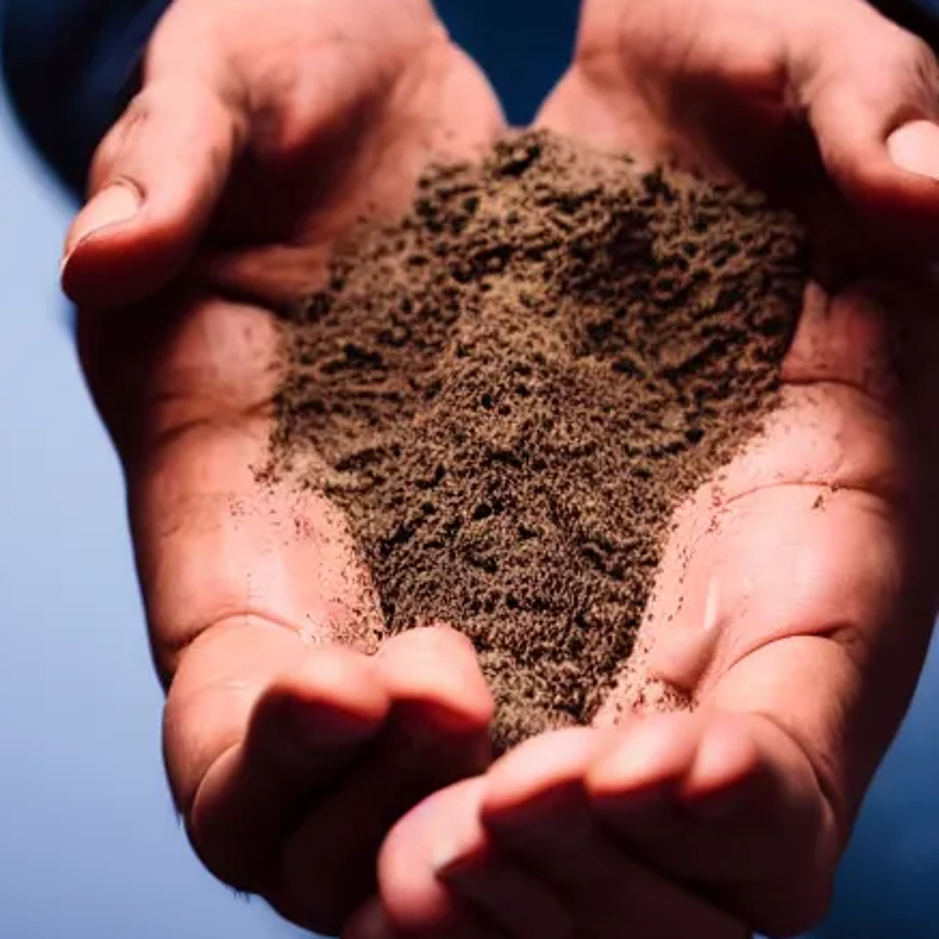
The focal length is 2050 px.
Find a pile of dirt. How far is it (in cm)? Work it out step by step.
Pixel: (538, 400)
Edges: (439, 619), (641, 172)
Apparent size = sqrt((641 - 439)**2 + (619 - 172)**2) = 491 px
True size ~ 9.5 cm
Distance = focal length * true size / apparent size = 2050 * 9.5 / 491 = 39.7 cm
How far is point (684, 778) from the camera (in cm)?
28.5
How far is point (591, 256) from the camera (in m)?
0.41
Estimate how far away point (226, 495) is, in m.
0.40
